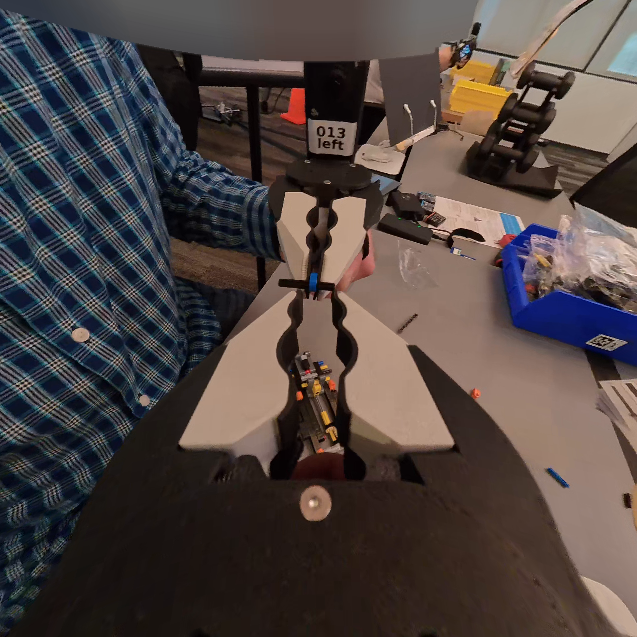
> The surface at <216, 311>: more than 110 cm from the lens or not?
No
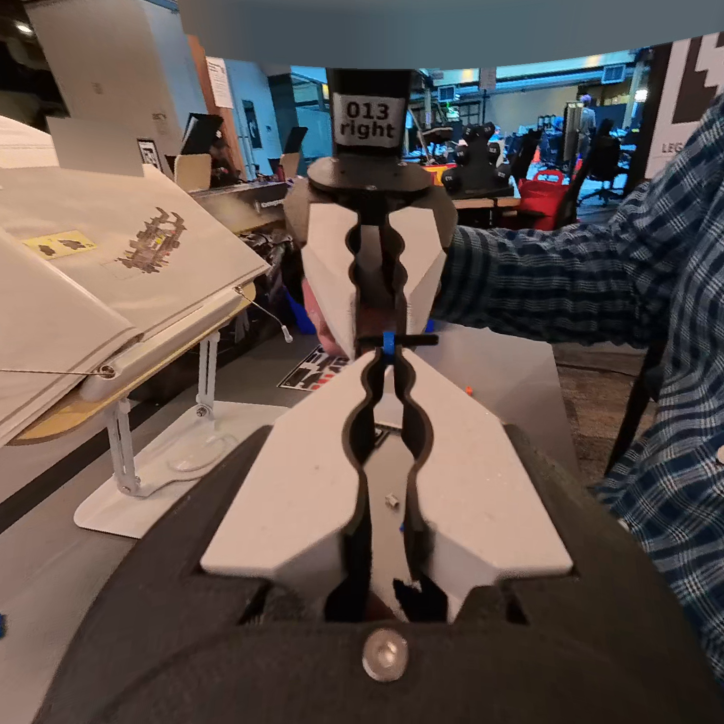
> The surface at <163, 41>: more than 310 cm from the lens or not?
Yes
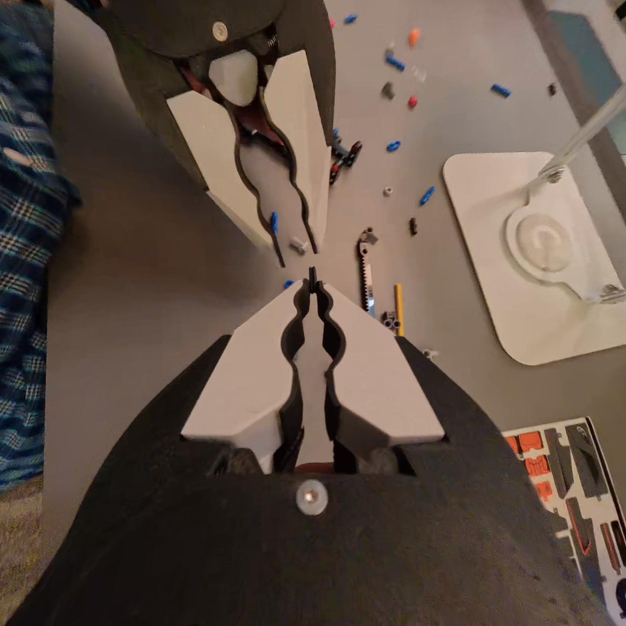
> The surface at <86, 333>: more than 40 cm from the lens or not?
No
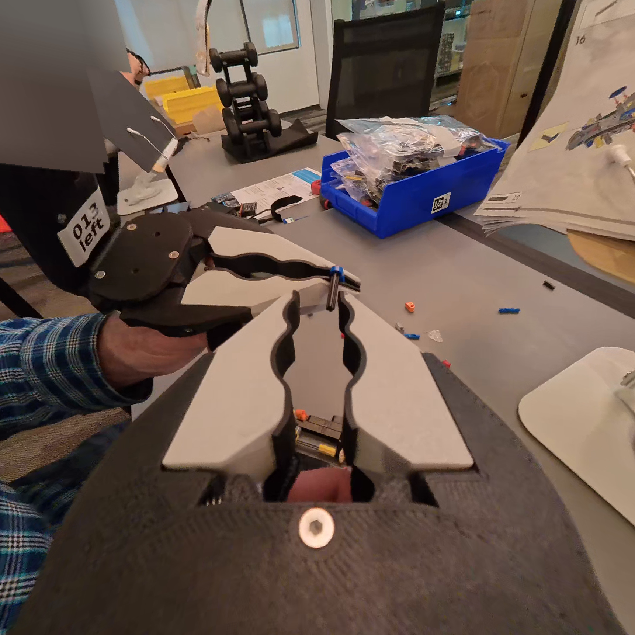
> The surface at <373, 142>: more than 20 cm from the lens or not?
Yes
